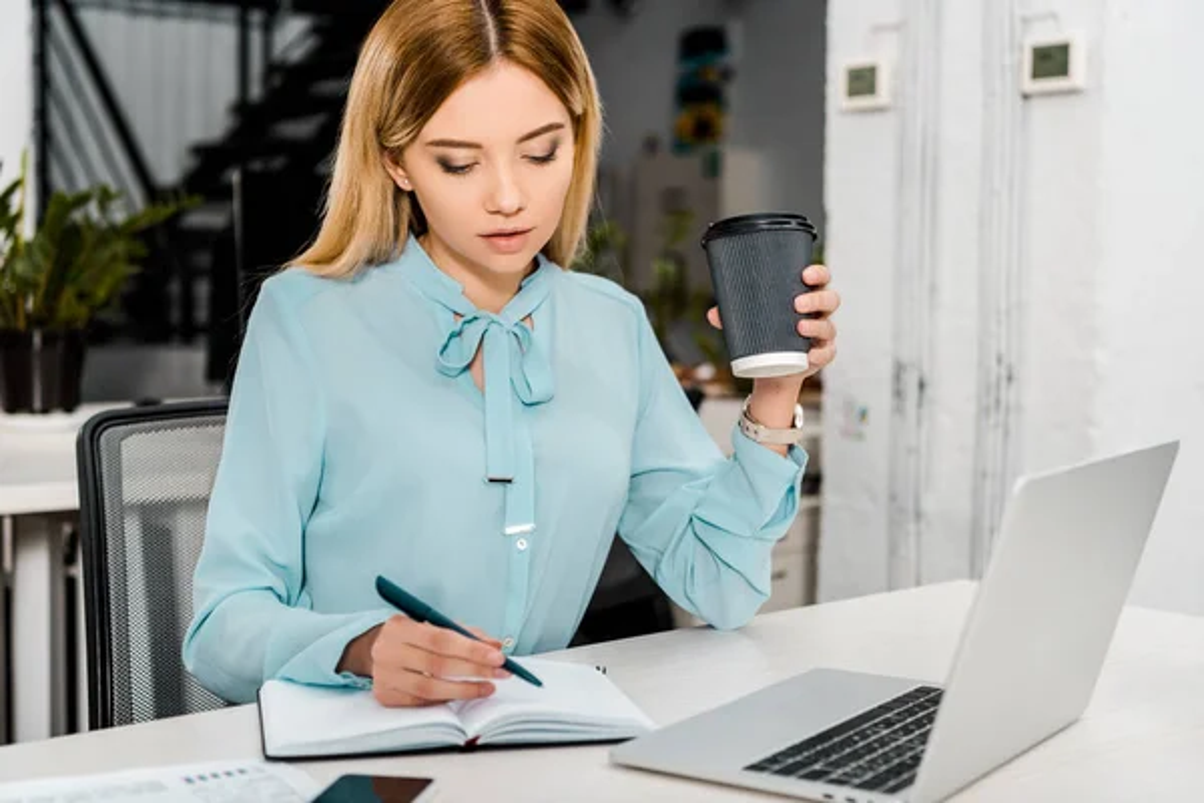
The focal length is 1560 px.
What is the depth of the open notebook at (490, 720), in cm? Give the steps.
Endpoints: (258, 718), (629, 698)
Actual size: about 26.3 cm
Size in the image = sqrt((629 - 258)^2 + (718 - 698)^2) = 372 px
Distance from the camera = focal length * actual size / size in the image = 1560 * 26.3 / 372 = 110.3 cm
